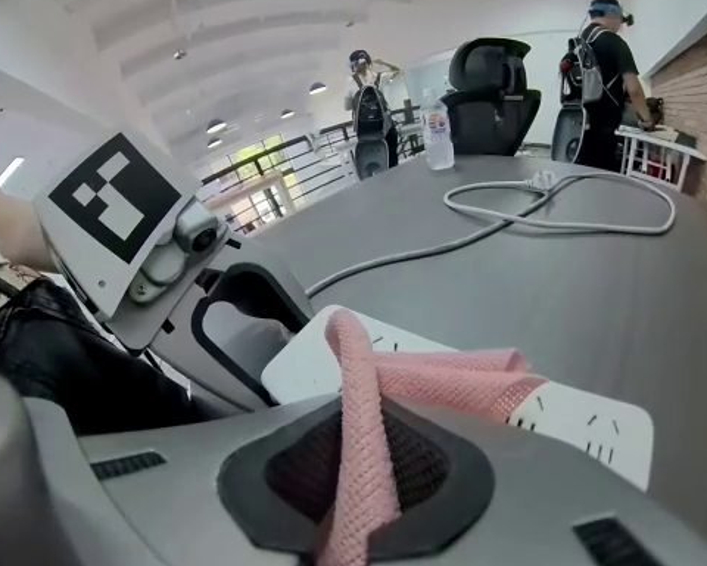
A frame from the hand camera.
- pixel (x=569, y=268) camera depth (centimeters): 16.3
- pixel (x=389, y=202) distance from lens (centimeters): 41.7
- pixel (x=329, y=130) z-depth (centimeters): 279.6
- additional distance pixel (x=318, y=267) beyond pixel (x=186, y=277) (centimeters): 17.5
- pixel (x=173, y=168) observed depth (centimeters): 10.1
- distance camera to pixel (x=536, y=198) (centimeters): 27.6
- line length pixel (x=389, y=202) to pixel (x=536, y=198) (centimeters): 26.2
